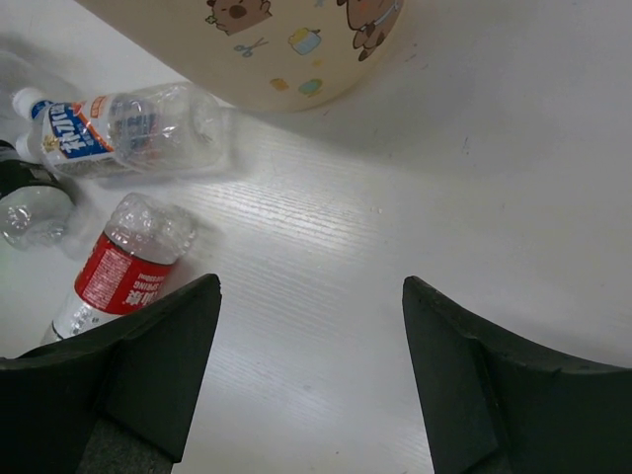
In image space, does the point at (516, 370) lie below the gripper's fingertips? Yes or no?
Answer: Yes.
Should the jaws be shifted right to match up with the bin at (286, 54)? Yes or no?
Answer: no
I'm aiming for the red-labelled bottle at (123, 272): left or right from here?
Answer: The red-labelled bottle at (123, 272)? left.
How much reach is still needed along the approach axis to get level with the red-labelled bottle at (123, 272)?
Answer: 0.090 m ahead.
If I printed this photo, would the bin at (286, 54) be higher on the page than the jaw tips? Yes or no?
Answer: Yes.
